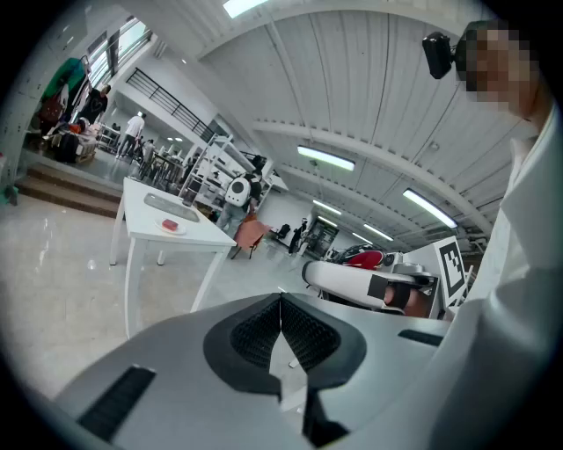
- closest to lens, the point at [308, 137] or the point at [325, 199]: the point at [308, 137]
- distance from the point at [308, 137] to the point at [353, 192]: 7 feet
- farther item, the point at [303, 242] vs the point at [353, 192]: the point at [303, 242]
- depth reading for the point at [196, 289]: 4 feet
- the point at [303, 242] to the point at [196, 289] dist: 14 feet
